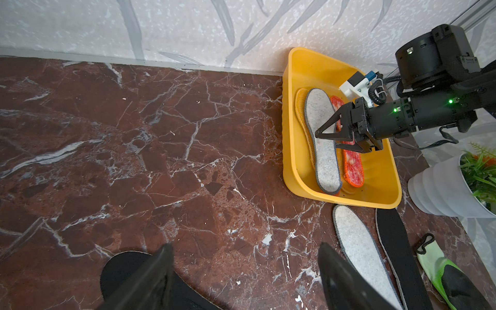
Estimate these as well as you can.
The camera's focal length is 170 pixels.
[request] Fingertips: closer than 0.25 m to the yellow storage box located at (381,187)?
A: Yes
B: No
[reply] B
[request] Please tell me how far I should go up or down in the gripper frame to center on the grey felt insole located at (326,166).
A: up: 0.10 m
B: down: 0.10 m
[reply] B
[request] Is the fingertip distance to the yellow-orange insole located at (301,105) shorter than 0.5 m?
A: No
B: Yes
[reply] B
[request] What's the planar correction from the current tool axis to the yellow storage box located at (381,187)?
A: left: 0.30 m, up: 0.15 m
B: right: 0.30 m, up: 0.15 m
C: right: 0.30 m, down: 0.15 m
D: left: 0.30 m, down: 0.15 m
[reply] C
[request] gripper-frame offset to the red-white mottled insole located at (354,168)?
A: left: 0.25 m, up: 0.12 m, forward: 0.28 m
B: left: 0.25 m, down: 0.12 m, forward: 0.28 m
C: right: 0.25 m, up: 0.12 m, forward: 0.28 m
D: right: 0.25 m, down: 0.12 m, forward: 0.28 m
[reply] D
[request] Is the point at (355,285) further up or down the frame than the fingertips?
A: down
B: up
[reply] A
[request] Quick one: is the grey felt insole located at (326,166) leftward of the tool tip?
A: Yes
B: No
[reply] B
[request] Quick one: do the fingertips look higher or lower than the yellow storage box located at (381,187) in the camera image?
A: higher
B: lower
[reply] B
